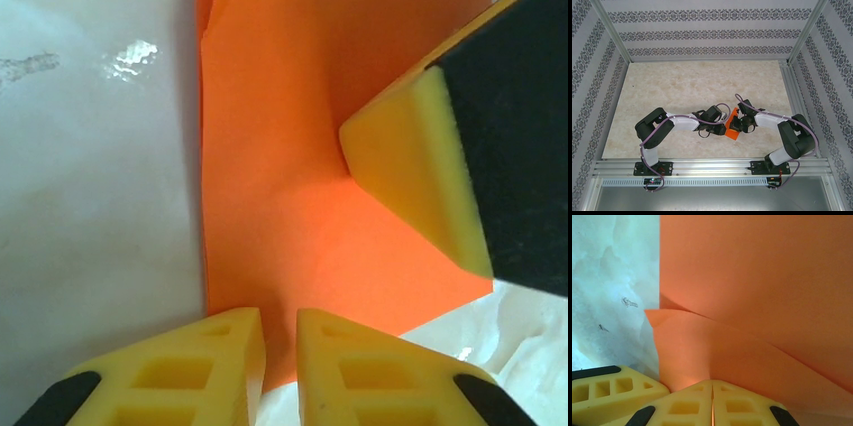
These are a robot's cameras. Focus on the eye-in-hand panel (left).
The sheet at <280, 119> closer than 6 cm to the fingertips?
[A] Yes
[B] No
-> A
